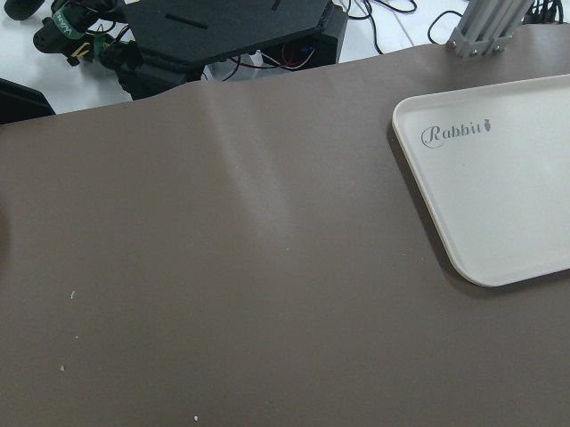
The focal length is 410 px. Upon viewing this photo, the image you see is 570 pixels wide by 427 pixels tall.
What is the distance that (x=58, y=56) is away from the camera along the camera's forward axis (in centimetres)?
60.6

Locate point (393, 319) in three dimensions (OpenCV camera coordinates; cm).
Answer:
(9.4, 9.1, 36.2)

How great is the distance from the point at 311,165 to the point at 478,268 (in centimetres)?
18.9

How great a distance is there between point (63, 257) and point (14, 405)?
12.1cm

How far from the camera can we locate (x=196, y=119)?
17.42 inches

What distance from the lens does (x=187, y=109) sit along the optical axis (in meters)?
0.447

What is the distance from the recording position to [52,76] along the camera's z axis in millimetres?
590

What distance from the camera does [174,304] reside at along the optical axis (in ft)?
1.167

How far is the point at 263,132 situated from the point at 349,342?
0.756ft

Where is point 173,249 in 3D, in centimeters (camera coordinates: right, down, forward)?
(-10.2, 3.1, 37.7)

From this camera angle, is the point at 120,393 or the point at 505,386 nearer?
the point at 120,393

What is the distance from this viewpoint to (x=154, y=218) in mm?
389

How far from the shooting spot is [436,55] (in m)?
0.509

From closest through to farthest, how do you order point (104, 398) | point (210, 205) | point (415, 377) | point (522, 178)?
point (104, 398) → point (415, 377) → point (210, 205) → point (522, 178)

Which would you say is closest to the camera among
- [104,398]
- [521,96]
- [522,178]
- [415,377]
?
[104,398]

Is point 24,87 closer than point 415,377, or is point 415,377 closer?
point 415,377

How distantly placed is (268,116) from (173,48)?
132 millimetres

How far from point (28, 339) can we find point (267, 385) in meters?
0.197

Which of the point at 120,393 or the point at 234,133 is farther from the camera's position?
the point at 234,133

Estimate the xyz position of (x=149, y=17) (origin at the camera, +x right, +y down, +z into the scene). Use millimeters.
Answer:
(-157, -230, 478)

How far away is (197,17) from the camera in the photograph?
0.482m

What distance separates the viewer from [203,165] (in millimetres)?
418

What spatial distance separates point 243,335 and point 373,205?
177 millimetres
